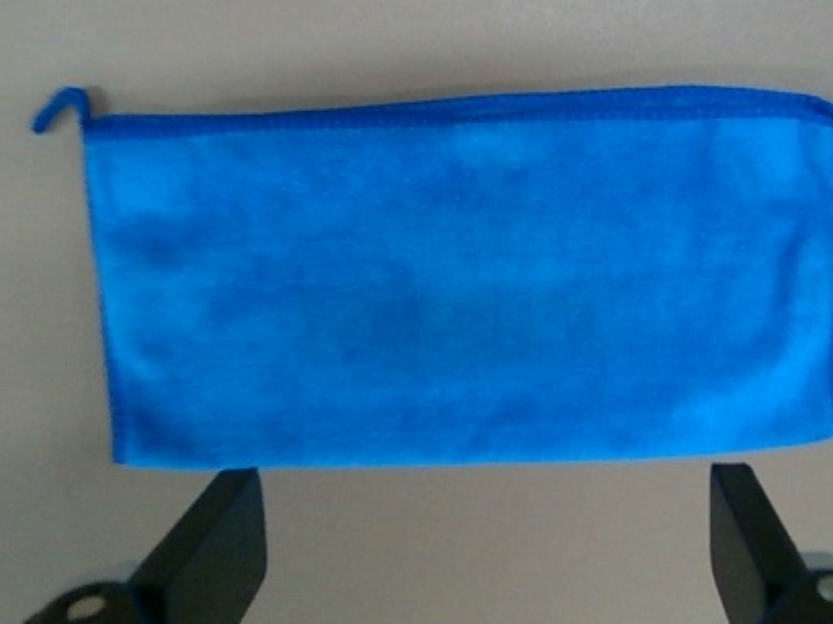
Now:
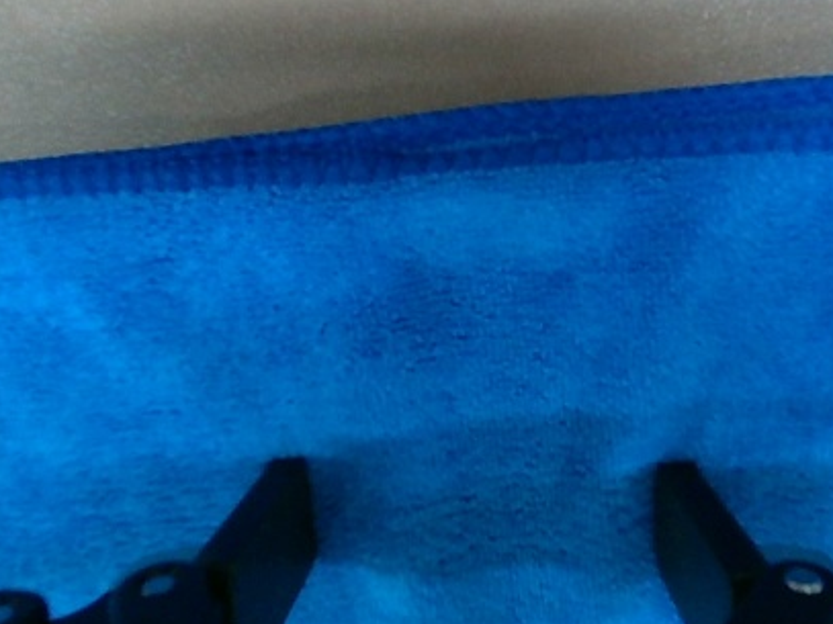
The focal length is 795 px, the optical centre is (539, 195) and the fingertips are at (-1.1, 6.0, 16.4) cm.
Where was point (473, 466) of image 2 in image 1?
[480, 260]
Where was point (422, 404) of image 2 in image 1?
[457, 229]
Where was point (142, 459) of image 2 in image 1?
[318, 256]
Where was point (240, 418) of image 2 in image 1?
[367, 236]
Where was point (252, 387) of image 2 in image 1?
[375, 222]
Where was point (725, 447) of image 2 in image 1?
[598, 253]
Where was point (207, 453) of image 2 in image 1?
[349, 254]
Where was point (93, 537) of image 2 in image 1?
[291, 295]
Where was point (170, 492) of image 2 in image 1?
[330, 272]
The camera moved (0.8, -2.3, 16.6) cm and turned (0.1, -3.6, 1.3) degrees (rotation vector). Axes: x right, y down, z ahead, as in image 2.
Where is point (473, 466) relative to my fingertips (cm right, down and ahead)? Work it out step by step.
Same point in image 1: (480, 260)
Lens distortion: small
With the camera's turn undone = (480, 260) rotated by (-0.1, 3.6, -1.3) degrees = (532, 262)
Shift in y = 262 - 466 = -204 px
Pixels from centre = 262 - 195 = 67 px
Depth = (focal length × move down - pixels from centre × move ahead) / shift = (795 × (-2.3) - 67 × 16.6) / (-204) = (-1828.5 - 1112.2) / (-204) = -2940.7 / (-204) = 14.4 cm
Right of the camera = (x - centre x) × depth / focal length = (473 - 539) × 14.4 / 795 = -1.2 cm
Down from the camera = (y - centre y) × depth / focal length = (466 - 195) × 14.4 / 795 = 4.9 cm
Offset = (right, down, depth) - fingertips = (-1.2, 4.9, 14.4) - (-1.1, 6.0, 16.4) = (-0.1, -1.1, -2.0) cm
Between the fingers? maybe
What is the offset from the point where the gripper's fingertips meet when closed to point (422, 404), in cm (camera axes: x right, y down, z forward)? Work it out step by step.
Same point in image 1: (457, 229)
Lens distortion: small
With the camera's turn undone = (457, 229) rotated by (-0.1, 3.6, -1.3) degrees = (508, 232)
Shift in y = 232 - 404 = -172 px
Pixels from centre = 232 - 195 = 37 px
Depth = (focal length × move down - pixels from centre × move ahead) / shift = (795 × (-2.3) - 37 × 16.6) / (-172) = (-1828.5 - 614.2) / (-172) = -2442.7 / (-172) = 14.2 cm
Right of the camera = (x - centre x) × depth / focal length = (422 - 539) × 14.2 / 795 = -2.1 cm
Down from the camera = (y - centre y) × depth / focal length = (404 - 195) × 14.2 / 795 = 3.7 cm
Offset = (right, down, depth) - fingertips = (-2.1, 3.7, 14.2) - (-1.1, 6.0, 16.4) = (-1.0, -2.3, -2.2) cm
Between the fingers? no
